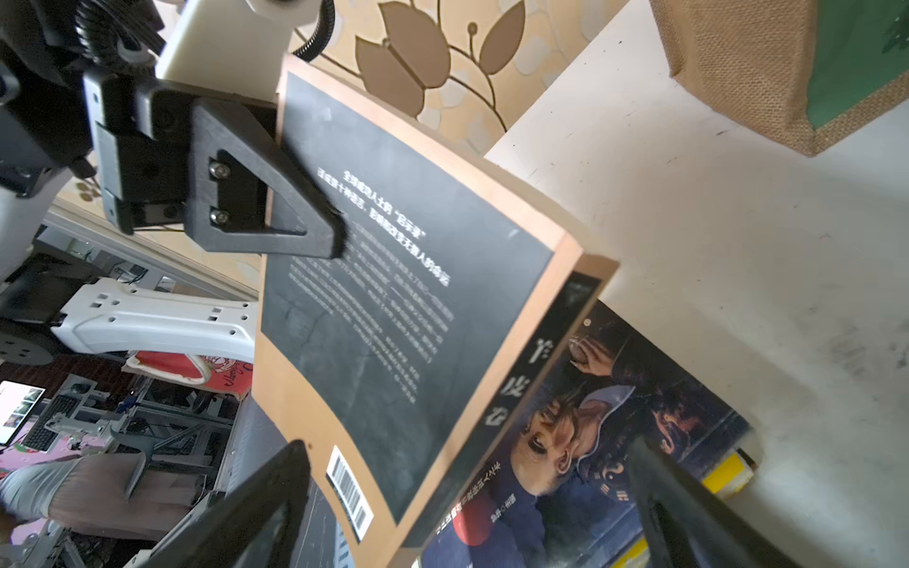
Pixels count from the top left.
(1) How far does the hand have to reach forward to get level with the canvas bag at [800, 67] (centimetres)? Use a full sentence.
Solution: The remaining forward travel before the fingers are even with the canvas bag at [800, 67] is 17.6 centimetres.
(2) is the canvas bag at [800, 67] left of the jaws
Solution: No
